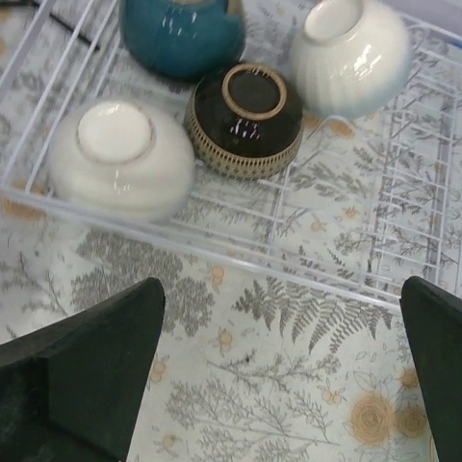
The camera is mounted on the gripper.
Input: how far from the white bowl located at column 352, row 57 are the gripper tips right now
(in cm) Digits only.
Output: 26.7
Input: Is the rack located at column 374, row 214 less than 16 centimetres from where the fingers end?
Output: Nope
